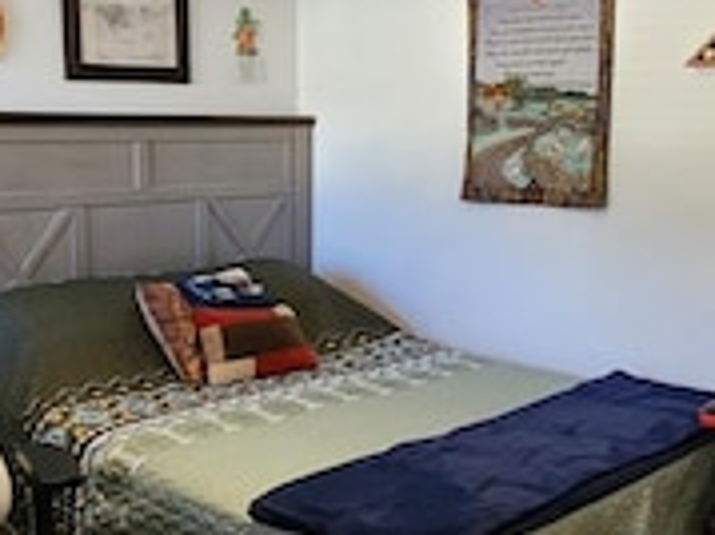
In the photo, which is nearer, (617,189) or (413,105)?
(617,189)

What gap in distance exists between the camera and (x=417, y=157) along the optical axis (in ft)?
12.8

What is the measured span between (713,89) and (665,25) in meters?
0.27

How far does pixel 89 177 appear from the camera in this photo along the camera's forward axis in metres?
3.70

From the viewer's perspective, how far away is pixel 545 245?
3506 millimetres

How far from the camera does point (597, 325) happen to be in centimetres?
339

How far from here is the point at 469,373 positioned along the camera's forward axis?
3401mm

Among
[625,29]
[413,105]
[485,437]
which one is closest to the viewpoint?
[485,437]

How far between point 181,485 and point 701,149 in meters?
1.85

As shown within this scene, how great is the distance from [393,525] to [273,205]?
2367 millimetres

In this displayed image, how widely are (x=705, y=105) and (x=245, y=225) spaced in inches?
75.8

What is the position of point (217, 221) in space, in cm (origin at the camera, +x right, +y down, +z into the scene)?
(-53, -18, 406)

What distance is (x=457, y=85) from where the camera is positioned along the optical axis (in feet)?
12.2

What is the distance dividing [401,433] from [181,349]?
959 millimetres

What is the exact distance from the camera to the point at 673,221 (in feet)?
10.3

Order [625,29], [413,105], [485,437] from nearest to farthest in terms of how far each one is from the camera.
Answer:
[485,437], [625,29], [413,105]

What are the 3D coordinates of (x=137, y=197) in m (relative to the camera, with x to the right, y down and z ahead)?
(-0.79, -0.26, 3.83)

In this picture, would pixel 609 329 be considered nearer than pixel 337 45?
Yes

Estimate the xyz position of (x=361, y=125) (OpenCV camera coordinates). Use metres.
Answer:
(0.04, -0.58, 4.09)

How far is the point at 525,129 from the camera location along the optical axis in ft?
11.5

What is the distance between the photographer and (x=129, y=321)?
3458 millimetres

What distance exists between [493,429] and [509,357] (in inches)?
41.2
